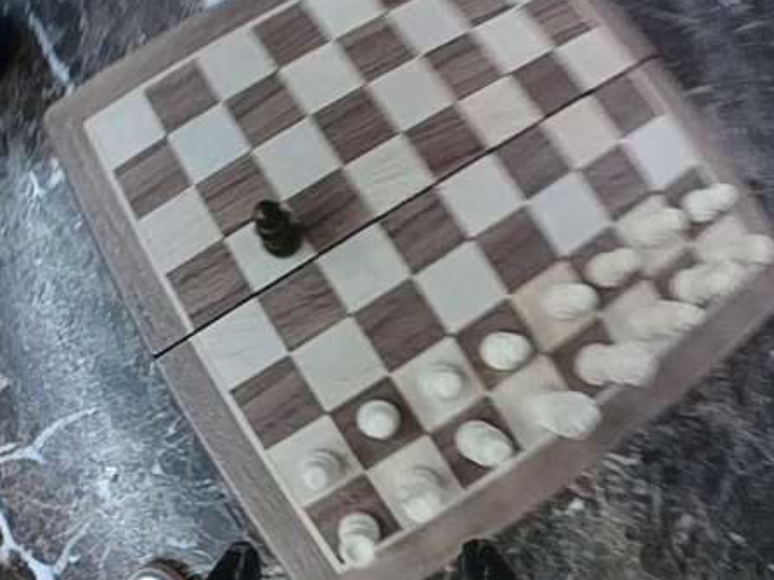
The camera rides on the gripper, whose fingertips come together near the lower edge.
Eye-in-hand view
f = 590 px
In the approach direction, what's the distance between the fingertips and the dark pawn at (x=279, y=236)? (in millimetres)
161 mm
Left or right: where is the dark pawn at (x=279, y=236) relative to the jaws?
Left
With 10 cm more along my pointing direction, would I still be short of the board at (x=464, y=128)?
Yes
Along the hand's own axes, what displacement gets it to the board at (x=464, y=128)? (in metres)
Right: 0.048 m; up: 0.031 m; forward: 0.204 m
